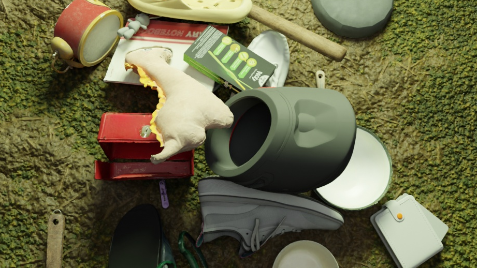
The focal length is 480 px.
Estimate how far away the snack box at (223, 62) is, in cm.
85.9
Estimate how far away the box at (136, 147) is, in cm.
82.1
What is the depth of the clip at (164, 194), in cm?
85.6
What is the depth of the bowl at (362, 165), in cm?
86.4
